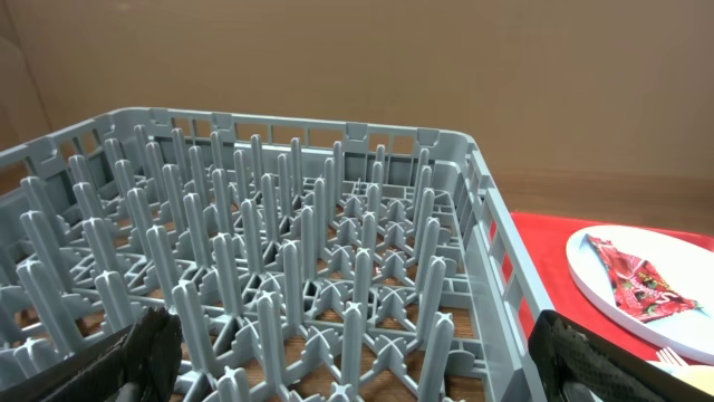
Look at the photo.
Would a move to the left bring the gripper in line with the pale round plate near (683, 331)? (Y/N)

N.

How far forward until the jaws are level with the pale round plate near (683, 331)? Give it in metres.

0.162 m.

